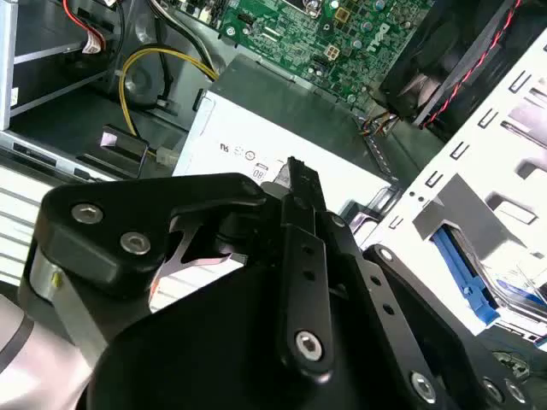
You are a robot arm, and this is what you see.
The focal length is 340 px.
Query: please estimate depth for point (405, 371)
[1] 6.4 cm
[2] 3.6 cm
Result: [1] 6.4 cm
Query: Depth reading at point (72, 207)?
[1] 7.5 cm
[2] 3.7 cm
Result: [1] 7.5 cm
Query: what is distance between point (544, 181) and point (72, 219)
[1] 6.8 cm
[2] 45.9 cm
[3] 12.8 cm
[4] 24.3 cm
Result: [2] 45.9 cm
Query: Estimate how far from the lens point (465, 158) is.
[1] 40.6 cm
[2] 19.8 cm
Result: [2] 19.8 cm
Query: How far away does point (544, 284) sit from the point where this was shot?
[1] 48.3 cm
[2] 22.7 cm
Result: [1] 48.3 cm
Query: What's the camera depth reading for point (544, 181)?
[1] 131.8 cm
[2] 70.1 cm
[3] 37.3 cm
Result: [3] 37.3 cm
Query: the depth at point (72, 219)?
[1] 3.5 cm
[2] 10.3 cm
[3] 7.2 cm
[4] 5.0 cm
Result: [3] 7.2 cm
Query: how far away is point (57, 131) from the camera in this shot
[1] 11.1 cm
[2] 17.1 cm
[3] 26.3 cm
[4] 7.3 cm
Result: [3] 26.3 cm
